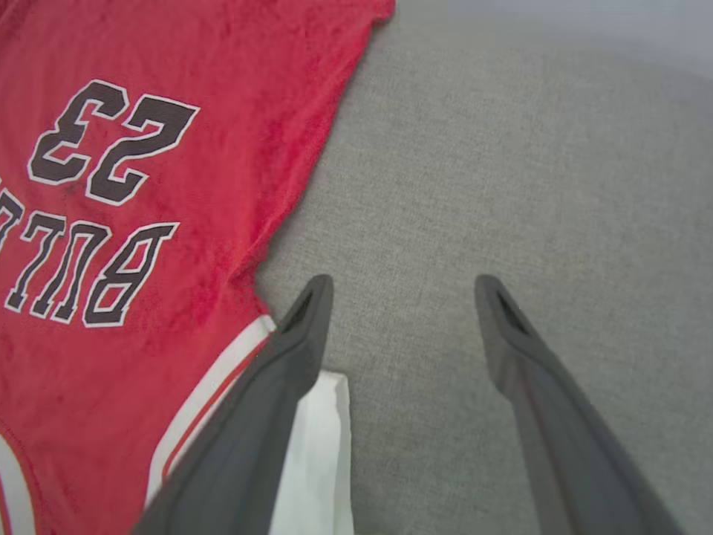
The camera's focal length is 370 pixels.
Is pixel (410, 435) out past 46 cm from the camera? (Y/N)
N
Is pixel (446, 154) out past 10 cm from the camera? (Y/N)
Y
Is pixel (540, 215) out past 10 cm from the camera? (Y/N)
Y
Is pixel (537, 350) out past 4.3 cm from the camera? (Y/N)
Y
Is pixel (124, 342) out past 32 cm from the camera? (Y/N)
N
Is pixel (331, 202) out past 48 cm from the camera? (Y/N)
N
